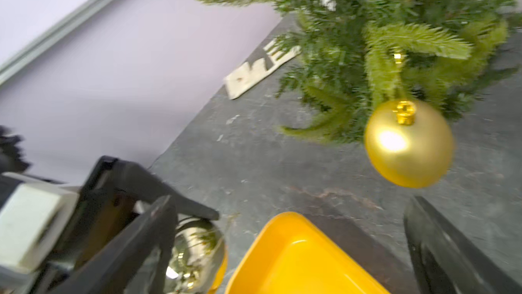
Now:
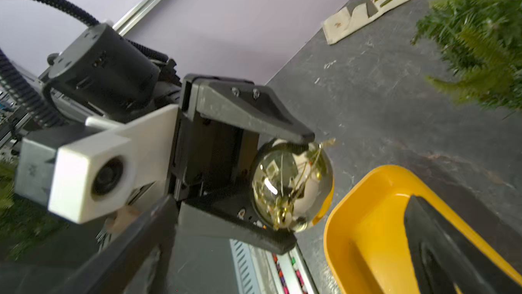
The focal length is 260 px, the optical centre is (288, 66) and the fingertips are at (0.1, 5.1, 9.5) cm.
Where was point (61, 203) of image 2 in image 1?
out of view
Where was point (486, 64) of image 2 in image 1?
[333, 108]
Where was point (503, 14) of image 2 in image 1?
[324, 71]
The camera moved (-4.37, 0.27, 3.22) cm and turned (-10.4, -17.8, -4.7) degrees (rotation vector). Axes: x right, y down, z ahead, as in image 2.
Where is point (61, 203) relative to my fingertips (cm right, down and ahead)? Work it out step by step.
In image 1: out of view, so can't triangulate
Depth by eye ≈ 12.0 cm
Right of the camera ≈ -10.5 cm
Down from the camera ≈ 5.9 cm
From the fingertips = (right, down, depth) - fingertips = (-10.5, 5.9, 12.0) - (0.1, 5.1, 9.5) = (-10.6, 0.8, 2.5) cm
Between the fingers? no
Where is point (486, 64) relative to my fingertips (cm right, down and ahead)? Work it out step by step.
In image 1: (333, 108)
Lens distortion: small
Without the rotation = (333, 108) rotated by (10.4, 17.8, 4.7) degrees = (421, 69)
Parallax in x = 421 - 486 = -65 px
Pixels from centre = 421 - 288 = 133 px
Depth = (focal length · move right - pixels from centre · move ahead) / parallax = (260 · (-4.37) - 133 · 3.22) / (-65) = (-1136.2 - 428.26) / (-65) = -1564.46 / (-65) = 24.1 cm
Right of the camera = (x - centre x) · depth / focal length = (486 - 288) · 24.1 / 260 = 18.4 cm
Down from the camera = (y - centre y) · depth / focal length = (64 - 66) · 24.1 / 260 = -0.2 cm
From the fingertips = (right, down, depth) - fingertips = (18.4, -0.2, 24.1) - (0.1, 5.1, 9.5) = (18.3, -5.3, 14.6) cm
Between the fingers? no
